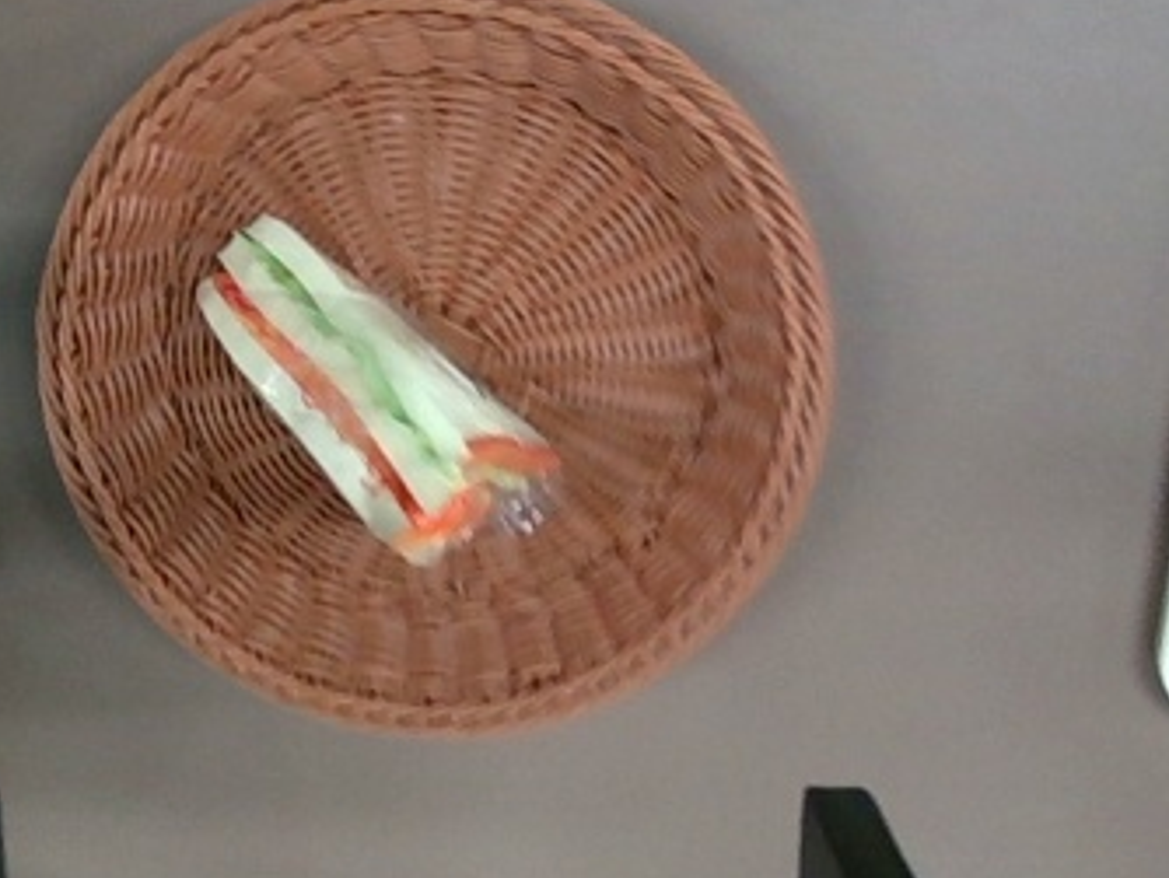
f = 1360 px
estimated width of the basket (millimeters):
294
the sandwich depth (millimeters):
457
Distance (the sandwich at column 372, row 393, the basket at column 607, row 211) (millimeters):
126
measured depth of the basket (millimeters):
522
